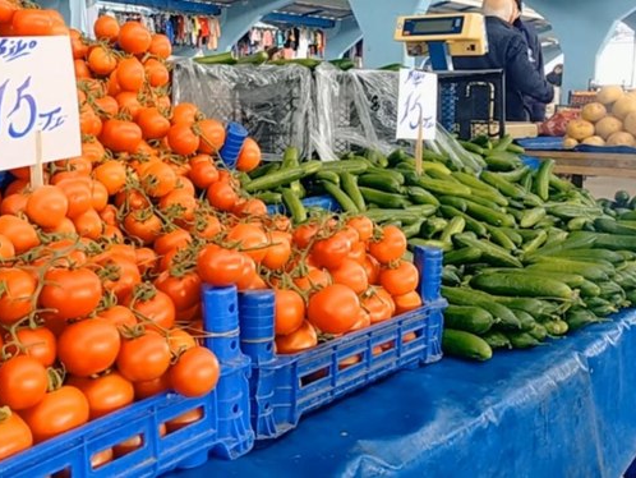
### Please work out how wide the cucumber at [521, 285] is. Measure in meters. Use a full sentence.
The cucumber at [521, 285] is approximately 0.04 m in width.

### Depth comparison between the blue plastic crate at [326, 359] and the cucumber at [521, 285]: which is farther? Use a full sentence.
Between the blue plastic crate at [326, 359] and the cucumber at [521, 285], the one lying at greater depth is the cucumber.

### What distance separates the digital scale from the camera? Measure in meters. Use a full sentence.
The distance between the lens and the digital scale is 3.50 m.

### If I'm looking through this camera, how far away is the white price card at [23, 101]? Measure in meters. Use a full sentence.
The white price card at [23, 101] has a depth from the camera of 1.72 m.

